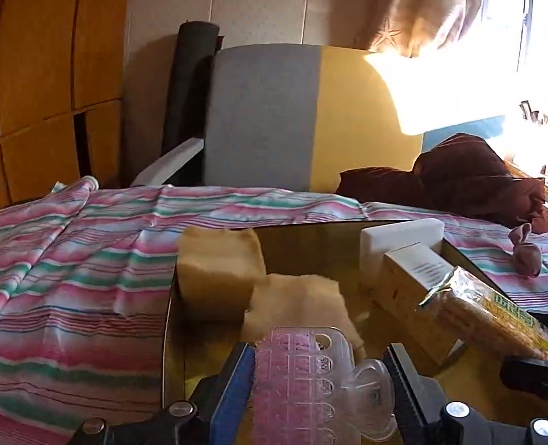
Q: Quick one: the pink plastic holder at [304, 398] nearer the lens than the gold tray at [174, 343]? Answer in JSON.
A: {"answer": true}
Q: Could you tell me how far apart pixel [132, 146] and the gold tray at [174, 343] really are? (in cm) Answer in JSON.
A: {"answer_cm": 134.3}
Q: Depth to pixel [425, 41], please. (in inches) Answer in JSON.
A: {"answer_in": 36.7}
